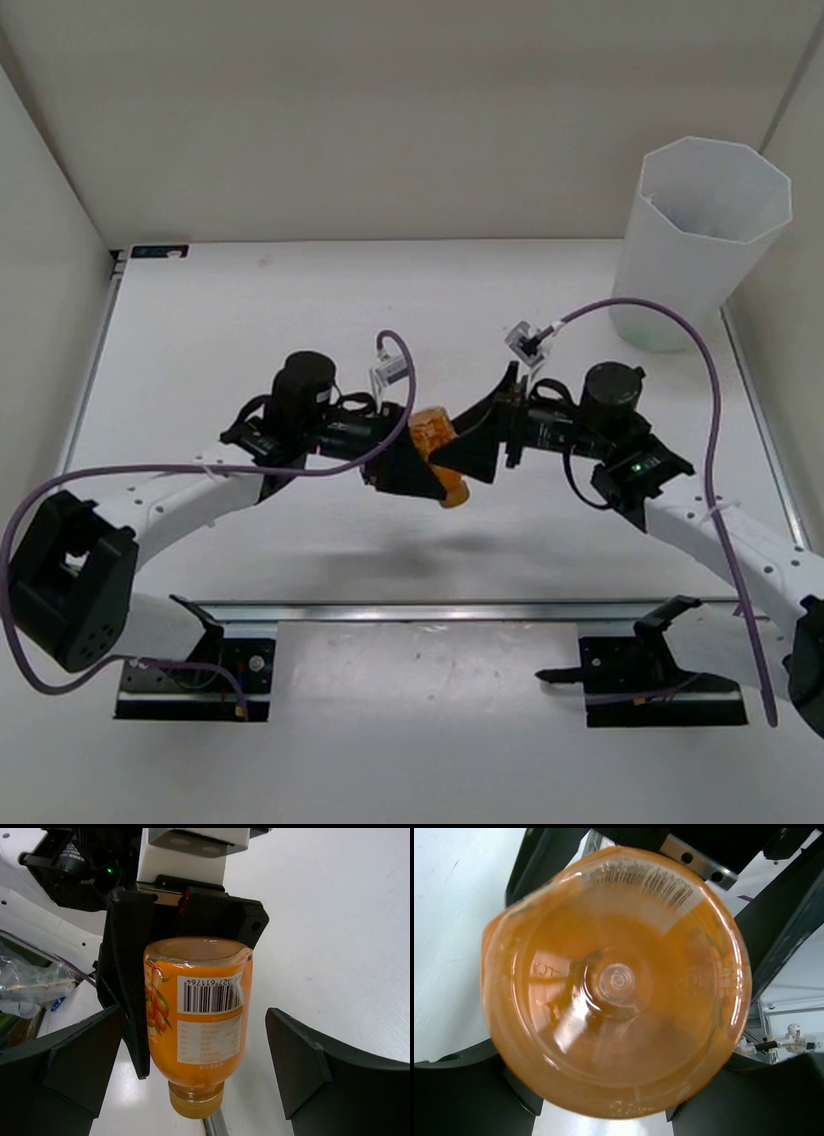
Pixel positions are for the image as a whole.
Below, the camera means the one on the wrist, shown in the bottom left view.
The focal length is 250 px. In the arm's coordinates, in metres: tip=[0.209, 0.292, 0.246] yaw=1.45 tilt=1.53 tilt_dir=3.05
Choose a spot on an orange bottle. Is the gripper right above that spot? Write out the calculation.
Orange bottle: pixel (199, 1032)
Going straight down, the gripper lands at: (194, 1014)
Gap right in the picture ≈ 0.007 m
Gap up in the picture ≈ -0.016 m
Picture right, in the arm's axes = (cos(yaw), sin(yaw)) = (cos(1.45), sin(1.45)) = (0.121, 0.993)
Picture up, in the arm's axes = (-sin(yaw), cos(yaw)) = (-0.993, 0.121)
Move = gap right × picture right + gap up × picture up = 0.007 × (0.121, 0.993) + (-0.016) × (-0.993, 0.121) = (0.017, 0.005) m
New position = tip + move = (0.209, 0.292) + (0.017, 0.005) = (0.226, 0.297) m
Length of the move = √(0.017² + 0.005²) = 0.018 m
Lined up (within 0.02 m)? 0.018 < 0.02, so yes
